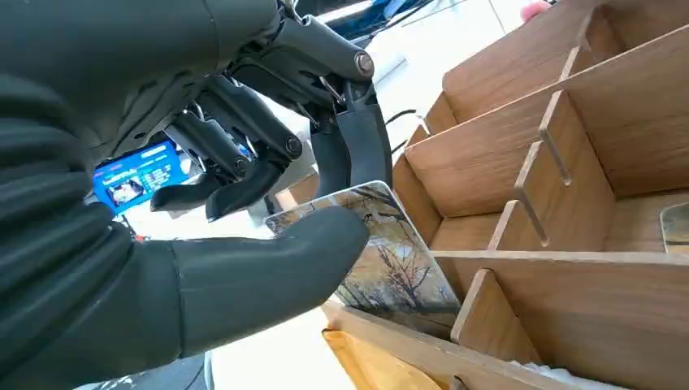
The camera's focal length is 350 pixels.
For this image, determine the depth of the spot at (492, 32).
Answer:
0.513 m
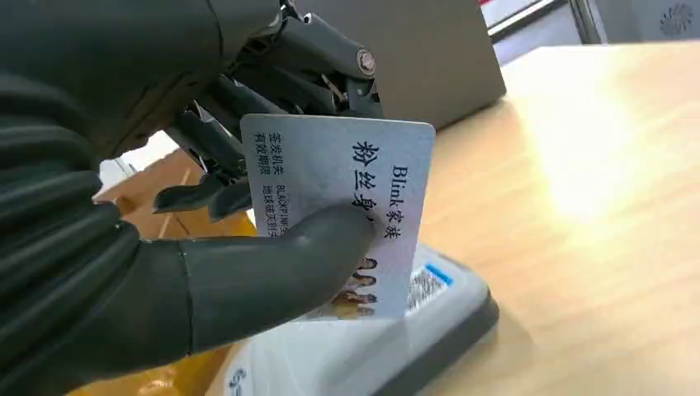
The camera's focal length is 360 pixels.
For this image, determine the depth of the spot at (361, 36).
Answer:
0.401 m
